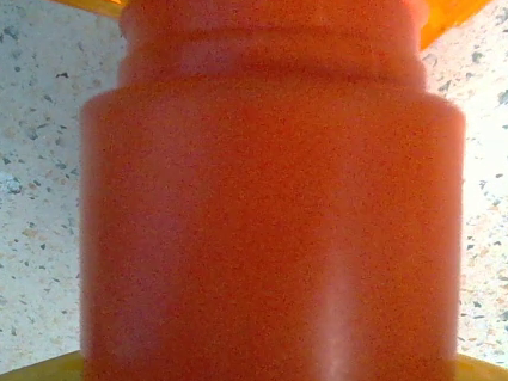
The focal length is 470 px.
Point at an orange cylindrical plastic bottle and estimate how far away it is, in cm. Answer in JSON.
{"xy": [273, 158], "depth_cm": 4.9}
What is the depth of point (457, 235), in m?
0.062
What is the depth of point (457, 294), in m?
0.063
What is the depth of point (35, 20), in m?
0.112
